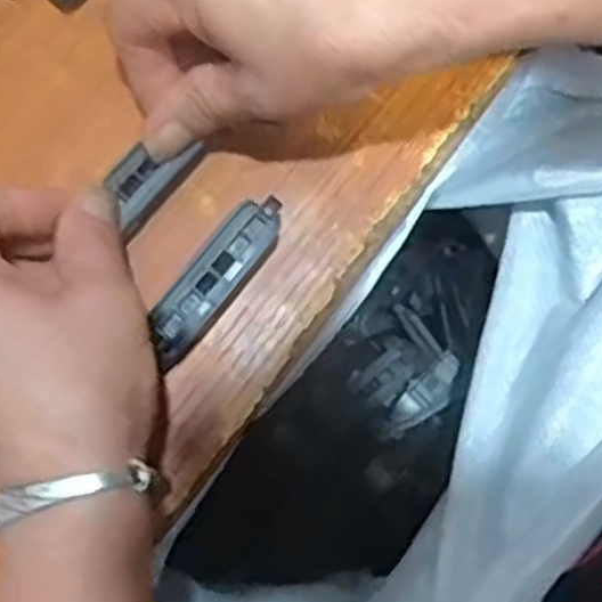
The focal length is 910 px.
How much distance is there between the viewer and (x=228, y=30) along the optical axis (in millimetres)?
286

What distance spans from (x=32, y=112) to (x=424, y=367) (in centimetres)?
24.8

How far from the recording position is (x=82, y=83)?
0.360m

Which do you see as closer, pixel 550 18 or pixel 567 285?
pixel 550 18

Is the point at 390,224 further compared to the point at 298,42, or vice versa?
the point at 390,224

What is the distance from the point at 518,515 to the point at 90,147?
0.720 feet

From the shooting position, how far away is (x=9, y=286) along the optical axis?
27.7 centimetres

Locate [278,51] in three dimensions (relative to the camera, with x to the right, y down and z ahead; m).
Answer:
(-0.007, -0.079, 0.282)

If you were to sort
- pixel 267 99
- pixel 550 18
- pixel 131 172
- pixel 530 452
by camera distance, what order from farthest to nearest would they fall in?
1. pixel 530 452
2. pixel 131 172
3. pixel 267 99
4. pixel 550 18

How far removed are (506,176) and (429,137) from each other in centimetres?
8.7

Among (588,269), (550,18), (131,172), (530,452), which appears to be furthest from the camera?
(588,269)

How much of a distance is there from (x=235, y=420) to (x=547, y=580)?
4.85 inches

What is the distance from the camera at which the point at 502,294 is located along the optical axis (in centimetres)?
43.1

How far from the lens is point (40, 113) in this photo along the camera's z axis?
359mm

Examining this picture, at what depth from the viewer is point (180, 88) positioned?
12.73 inches

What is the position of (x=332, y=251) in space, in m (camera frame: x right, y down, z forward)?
(0.012, -0.019, 0.353)

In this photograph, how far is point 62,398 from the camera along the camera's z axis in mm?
267

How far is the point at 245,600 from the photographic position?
462 mm

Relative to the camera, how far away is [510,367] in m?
0.414

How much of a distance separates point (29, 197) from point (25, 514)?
11.6 centimetres

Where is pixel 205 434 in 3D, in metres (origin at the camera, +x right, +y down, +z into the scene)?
(-0.035, 0.049, 0.337)

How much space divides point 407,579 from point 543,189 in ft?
0.600

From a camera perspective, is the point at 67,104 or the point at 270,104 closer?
the point at 270,104
